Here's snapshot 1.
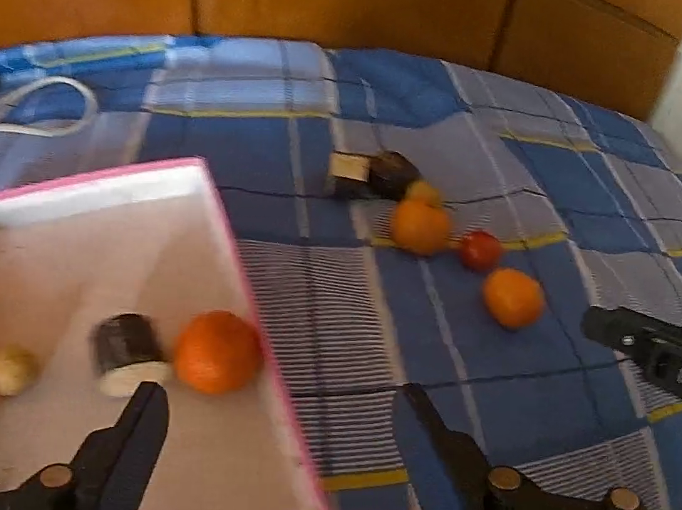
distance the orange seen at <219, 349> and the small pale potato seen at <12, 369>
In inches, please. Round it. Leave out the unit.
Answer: 4
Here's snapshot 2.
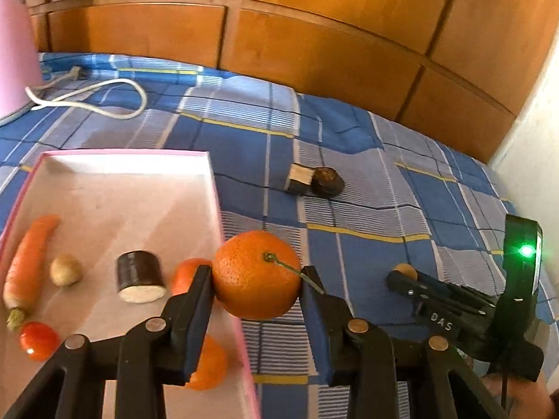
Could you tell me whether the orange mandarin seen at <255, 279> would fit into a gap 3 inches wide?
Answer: yes
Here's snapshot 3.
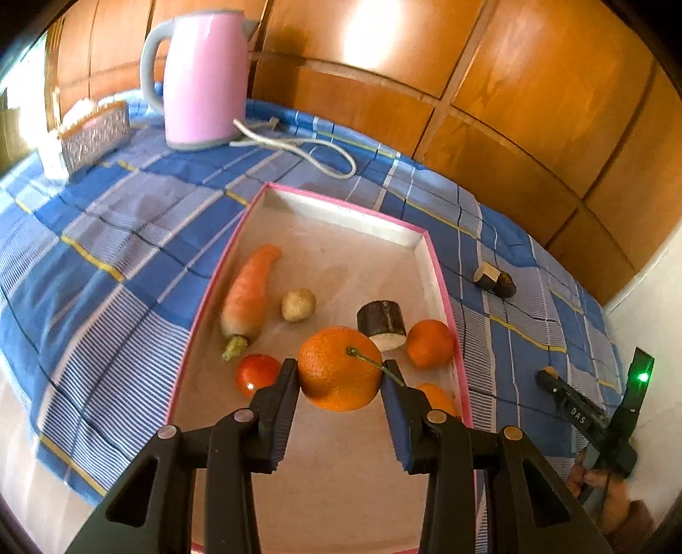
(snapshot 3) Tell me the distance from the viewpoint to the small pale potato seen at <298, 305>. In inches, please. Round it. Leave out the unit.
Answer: 7
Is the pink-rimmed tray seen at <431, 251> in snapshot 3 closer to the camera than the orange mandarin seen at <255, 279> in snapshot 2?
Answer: no
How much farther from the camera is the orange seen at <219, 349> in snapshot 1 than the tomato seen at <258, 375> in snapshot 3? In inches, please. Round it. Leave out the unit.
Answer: 2
